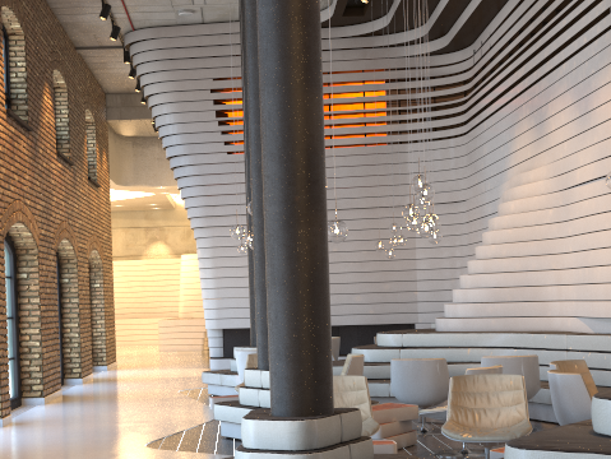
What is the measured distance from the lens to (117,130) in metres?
30.9

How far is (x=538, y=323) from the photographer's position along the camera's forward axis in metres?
13.2

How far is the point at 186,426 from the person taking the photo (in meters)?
12.4

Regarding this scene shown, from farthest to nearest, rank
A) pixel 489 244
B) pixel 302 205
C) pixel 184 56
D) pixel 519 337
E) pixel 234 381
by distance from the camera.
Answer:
pixel 184 56 → pixel 234 381 → pixel 489 244 → pixel 519 337 → pixel 302 205

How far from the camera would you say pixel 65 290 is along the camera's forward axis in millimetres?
19787

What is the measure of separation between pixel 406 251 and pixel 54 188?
5.88 metres

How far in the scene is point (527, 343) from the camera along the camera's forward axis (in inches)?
501

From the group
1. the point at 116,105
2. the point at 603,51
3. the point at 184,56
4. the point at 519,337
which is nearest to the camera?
the point at 603,51

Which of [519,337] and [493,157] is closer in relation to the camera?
[519,337]

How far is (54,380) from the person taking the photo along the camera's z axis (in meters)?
16.8

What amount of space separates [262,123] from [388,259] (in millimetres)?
12555

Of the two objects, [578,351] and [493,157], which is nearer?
[578,351]

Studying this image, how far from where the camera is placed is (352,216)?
63.0 feet

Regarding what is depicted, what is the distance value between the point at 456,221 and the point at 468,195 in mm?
601

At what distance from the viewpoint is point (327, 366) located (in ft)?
21.4

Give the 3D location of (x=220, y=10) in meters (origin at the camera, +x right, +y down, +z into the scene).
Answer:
(-1.41, -3.57, 18.71)

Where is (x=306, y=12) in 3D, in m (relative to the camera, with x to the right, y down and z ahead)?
(0.01, -1.25, 6.60)

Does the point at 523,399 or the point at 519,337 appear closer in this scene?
the point at 523,399

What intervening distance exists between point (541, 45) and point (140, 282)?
2580 centimetres

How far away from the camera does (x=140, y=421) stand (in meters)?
13.1

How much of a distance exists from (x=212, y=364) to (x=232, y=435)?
28.6 ft

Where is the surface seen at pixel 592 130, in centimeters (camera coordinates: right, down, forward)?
(298, -102, 1186)

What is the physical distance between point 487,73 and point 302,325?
11.5m
